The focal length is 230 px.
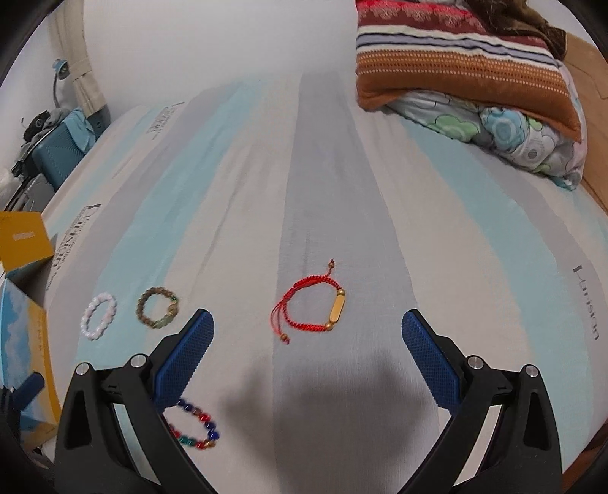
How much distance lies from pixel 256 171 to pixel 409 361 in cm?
37.2

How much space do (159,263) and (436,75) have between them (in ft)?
2.24

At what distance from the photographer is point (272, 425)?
0.509 ft

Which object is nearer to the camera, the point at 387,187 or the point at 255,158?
the point at 387,187

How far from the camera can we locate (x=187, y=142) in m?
0.52

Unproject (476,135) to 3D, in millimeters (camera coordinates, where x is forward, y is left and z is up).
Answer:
(458, -446, 301)

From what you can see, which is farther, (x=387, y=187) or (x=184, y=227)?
(x=387, y=187)

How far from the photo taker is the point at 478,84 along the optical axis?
0.34 metres

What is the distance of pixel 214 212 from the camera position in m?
0.33

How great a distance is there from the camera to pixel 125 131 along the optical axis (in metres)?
0.65

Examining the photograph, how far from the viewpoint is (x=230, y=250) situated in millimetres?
278

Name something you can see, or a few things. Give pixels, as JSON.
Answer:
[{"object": "multicolour bracelet", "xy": [197, 425]}, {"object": "red cord bracelet", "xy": [310, 307]}]

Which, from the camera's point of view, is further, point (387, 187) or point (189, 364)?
point (387, 187)

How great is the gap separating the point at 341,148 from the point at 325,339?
1.216ft

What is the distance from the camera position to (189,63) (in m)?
0.68

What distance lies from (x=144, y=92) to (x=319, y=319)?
1.27 meters

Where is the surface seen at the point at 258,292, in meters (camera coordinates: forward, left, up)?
(0.239, 0.055, -0.046)

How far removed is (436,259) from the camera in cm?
25.5
